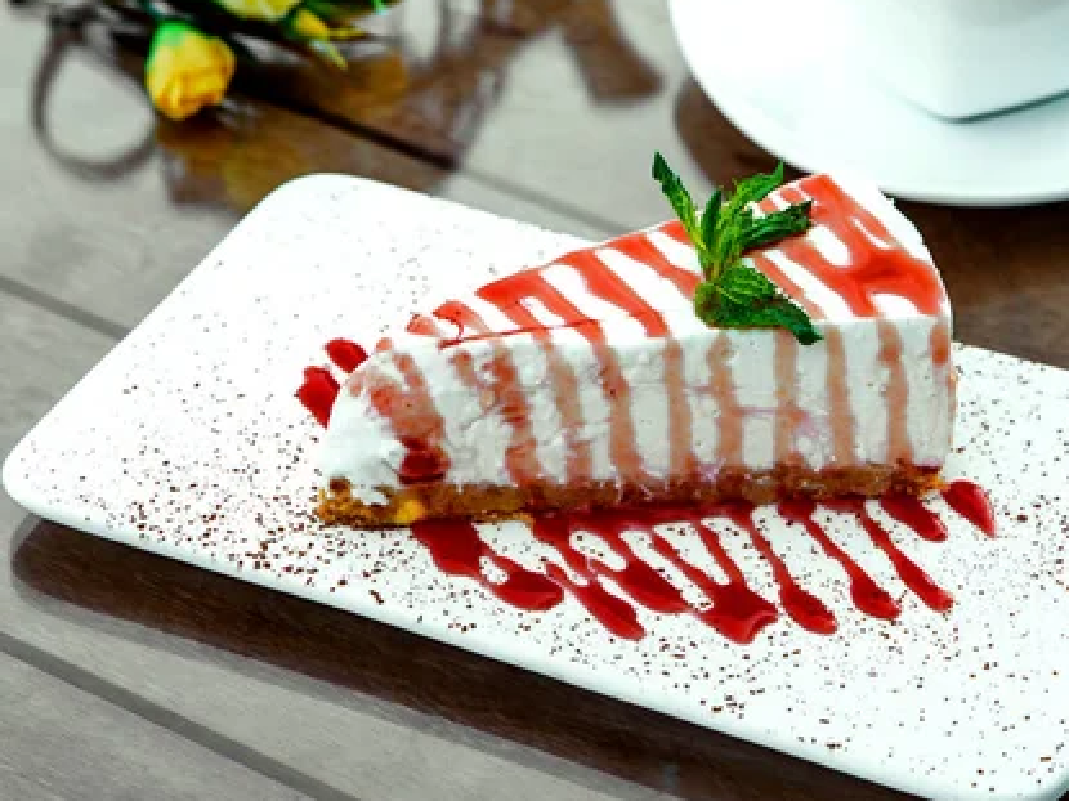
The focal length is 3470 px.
Query: The cheesecake crust is how far from the camera? I need it in cm. Roughly is fine. Leave out the unit.
Result: 66
Query: Longest side of the slice of cheesecake — how long? I need it in cm. Roughly is fine. Leave out the unit.
Result: 12
Query: Could a parallel gripper set to 4 centimetres close around the mint leaf sprig?
Result: Yes.
Query: What's the end-to-end length of the cheesecake crust? I need it in cm. Roughly is fine. Leave out the unit.
Result: 12
